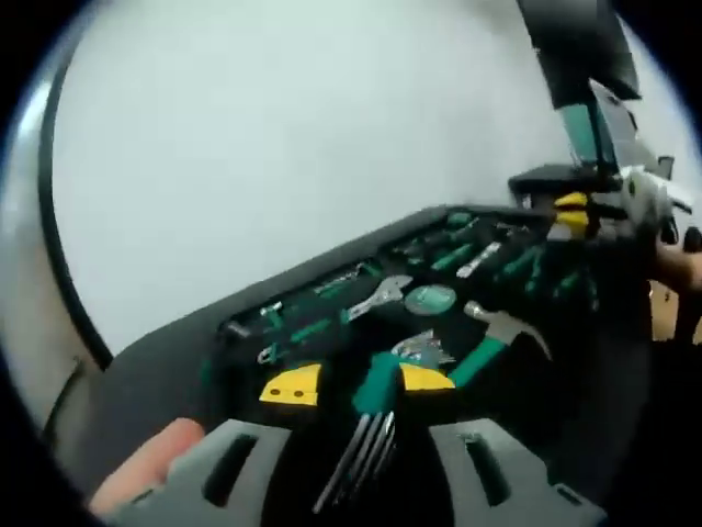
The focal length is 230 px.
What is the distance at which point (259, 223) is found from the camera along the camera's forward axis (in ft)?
1.746

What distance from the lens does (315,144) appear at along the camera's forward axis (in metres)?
0.555

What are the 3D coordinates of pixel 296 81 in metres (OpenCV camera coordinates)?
(-0.161, -0.497, 0.481)

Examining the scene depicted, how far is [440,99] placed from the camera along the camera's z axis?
2.366ft

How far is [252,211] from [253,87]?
34.2cm

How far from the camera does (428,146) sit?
0.737m

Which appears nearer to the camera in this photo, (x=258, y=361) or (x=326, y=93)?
(x=258, y=361)

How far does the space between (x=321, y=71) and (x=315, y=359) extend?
0.715 meters

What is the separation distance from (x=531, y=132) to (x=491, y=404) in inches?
76.50

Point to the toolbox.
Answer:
(165,357)

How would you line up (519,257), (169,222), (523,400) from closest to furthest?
(523,400) < (519,257) < (169,222)

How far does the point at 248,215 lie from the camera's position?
0.515 meters

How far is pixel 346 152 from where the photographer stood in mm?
601

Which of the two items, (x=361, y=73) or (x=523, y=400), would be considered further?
(x=361, y=73)

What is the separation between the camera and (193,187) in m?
0.430

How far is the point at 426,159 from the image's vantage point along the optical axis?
29.32 inches

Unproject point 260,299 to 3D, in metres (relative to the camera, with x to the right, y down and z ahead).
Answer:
(-0.181, 0.070, 0.413)

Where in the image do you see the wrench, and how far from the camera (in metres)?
(378, 294), 0.270 metres

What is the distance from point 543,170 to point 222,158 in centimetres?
174.3
